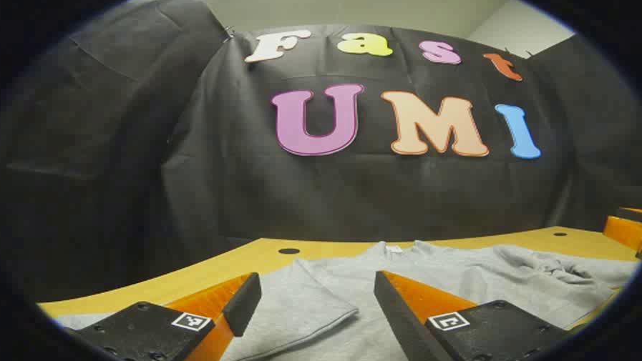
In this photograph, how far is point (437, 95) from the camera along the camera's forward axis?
26.11 inches

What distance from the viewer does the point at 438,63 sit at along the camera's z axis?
2.249ft

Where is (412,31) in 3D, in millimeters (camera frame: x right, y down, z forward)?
(381, -723, 710)

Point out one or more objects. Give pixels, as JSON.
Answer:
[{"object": "wooden table", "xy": [264, 257]}, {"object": "grey long-sleeved garment", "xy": [426, 264]}]

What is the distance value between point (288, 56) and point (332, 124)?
1.194 ft

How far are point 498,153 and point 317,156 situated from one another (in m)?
0.625

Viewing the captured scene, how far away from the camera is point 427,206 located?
24.58 inches

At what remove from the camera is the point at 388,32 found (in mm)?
722

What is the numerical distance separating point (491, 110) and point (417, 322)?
903 mm

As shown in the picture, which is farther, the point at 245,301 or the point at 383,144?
the point at 383,144

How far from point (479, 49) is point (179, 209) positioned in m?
1.430

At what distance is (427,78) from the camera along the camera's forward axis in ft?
2.220

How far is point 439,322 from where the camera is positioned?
5.7 centimetres

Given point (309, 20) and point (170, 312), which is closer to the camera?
point (170, 312)

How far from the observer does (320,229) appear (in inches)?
25.92

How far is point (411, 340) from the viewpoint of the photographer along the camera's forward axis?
0.204 feet

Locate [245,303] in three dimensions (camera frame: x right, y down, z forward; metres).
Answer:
(-0.041, 0.075, 0.102)
